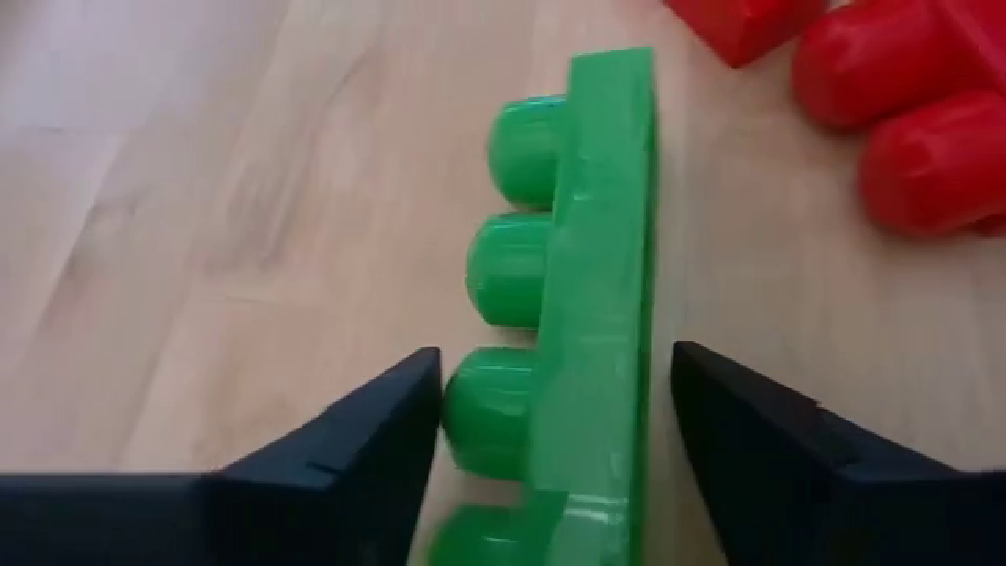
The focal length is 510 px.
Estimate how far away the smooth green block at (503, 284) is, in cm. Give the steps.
Actual size ≈ 2.3 cm
Endpoints: (499, 324), (512, 214)
Size in the image = √((512 − 499)² + (324 − 214)²) = 111 px
Depth = focal length × actual size ÷ size in the image = 510 × 2.3 ÷ 111 = 10.6 cm
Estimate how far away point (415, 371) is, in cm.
9.2
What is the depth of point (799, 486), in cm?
6.5
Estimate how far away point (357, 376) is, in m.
0.131
